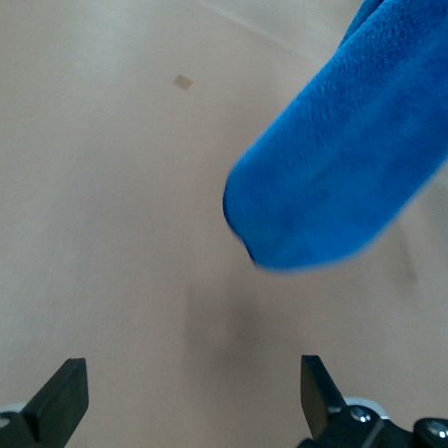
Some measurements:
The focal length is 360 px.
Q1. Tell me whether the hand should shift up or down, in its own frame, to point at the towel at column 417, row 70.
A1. Up

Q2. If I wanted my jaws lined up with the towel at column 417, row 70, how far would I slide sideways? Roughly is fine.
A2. Right by 11 centimetres

